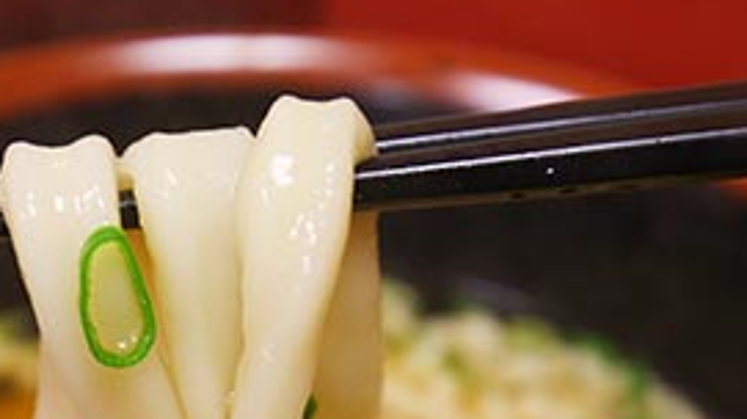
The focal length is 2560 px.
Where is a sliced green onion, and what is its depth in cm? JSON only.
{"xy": [114, 301], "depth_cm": 23.1}
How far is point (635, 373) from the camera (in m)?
0.336
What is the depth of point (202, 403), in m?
0.236
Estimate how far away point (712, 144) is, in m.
0.226
